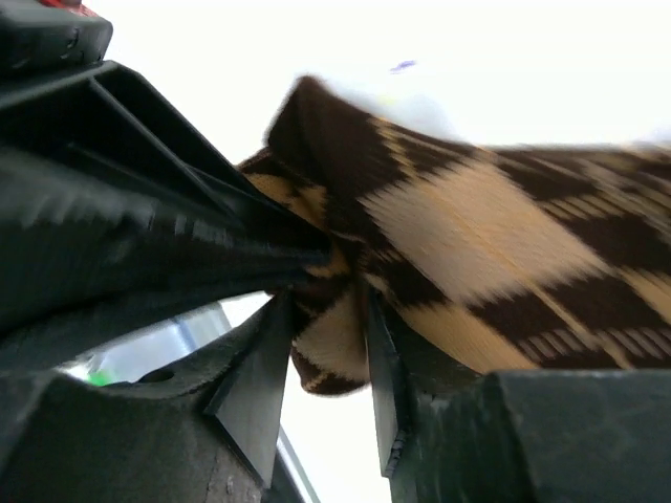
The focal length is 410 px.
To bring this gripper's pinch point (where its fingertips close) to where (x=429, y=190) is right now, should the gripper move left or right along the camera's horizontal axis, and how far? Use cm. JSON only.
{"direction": "right", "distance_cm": 2.8}

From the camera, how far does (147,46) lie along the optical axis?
0.20 m

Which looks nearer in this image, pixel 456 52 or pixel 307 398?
pixel 456 52

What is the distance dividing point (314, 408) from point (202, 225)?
6.78 inches

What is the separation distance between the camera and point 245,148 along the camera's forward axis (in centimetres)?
17.7

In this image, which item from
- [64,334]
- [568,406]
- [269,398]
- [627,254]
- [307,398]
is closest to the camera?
[568,406]

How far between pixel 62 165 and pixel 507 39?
101 mm

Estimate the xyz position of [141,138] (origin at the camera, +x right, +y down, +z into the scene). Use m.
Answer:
(-0.047, -0.026, 0.094)

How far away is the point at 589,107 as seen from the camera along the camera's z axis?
8.8cm

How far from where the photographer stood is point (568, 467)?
0.03m

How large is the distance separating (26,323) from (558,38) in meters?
0.11

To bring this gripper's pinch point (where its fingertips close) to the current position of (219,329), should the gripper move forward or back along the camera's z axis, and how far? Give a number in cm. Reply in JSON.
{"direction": "forward", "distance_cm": 12.5}

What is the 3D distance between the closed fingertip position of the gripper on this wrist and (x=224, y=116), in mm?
94

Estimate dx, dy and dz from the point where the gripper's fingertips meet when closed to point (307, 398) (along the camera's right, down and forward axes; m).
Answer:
(-0.015, 0.066, 0.083)

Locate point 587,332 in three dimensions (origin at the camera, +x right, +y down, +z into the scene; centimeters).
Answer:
(5.8, 2.0, 9.7)

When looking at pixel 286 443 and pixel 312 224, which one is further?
pixel 286 443

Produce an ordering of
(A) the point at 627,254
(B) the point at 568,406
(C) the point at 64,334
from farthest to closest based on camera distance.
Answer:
(A) the point at 627,254
(C) the point at 64,334
(B) the point at 568,406

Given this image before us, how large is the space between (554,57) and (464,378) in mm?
71

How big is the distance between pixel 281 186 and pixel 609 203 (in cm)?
9.4

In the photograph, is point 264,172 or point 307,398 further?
point 307,398

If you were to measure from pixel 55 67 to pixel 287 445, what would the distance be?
261 millimetres

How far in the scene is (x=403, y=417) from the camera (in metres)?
0.07

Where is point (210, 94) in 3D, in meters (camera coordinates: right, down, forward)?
(-0.058, -0.067, 0.179)

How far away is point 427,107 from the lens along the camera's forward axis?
0.371 ft

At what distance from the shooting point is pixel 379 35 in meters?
0.11

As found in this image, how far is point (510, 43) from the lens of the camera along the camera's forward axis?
9.3 centimetres

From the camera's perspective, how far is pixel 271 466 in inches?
4.48
